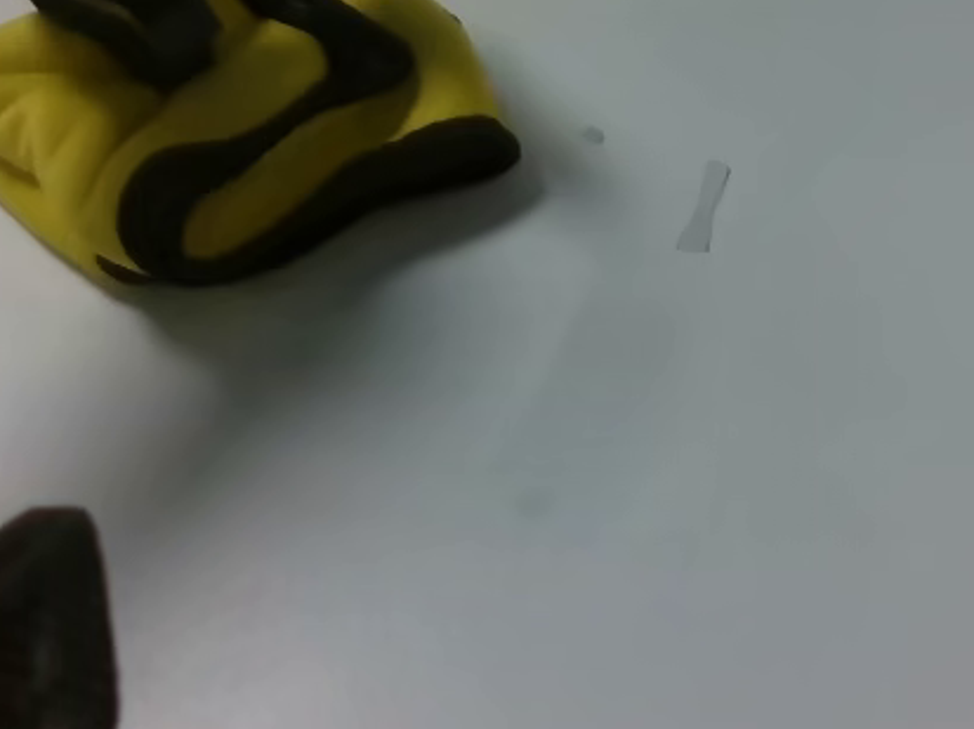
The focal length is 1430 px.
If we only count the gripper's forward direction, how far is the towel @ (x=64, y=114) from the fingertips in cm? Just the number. 31.1
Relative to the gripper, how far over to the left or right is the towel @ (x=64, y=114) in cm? left by 15.3
